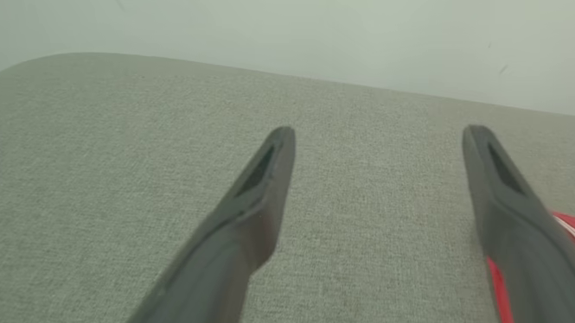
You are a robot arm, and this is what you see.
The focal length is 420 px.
In this image, the depth of the surface at (246, 63) is roughly 65.9 cm.
Along the camera's viewing axis, the surface at (38, 221) is 27.7 cm out.
The range from the camera to the surface at (214, 319) is 7.0 cm.
Straight-line distance, the surface at (214, 319) to the surface at (246, 63): 61.7 cm.
The depth of the surface at (558, 129) is 41.4 cm.
Looking at the surface at (95, 148) and the surface at (490, 149), what sits nearer the lens is the surface at (490, 149).
In camera coordinates, the surface at (492, 207) has a depth of 7.9 cm.
